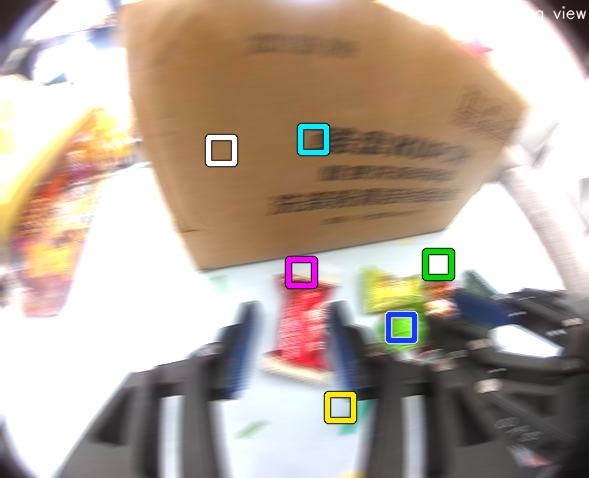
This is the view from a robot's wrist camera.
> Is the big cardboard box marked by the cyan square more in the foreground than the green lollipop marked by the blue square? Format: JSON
{"value": true}
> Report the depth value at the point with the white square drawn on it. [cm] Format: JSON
{"value_cm": 7.3}
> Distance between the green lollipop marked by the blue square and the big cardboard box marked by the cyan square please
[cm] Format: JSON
{"value_cm": 10.1}
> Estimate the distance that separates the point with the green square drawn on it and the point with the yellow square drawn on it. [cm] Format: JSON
{"value_cm": 13.5}
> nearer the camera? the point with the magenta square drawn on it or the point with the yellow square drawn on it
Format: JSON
{"value": "point with the yellow square drawn on it"}
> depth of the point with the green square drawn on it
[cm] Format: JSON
{"value_cm": 15.9}
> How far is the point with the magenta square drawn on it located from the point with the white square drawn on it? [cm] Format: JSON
{"value_cm": 9.5}
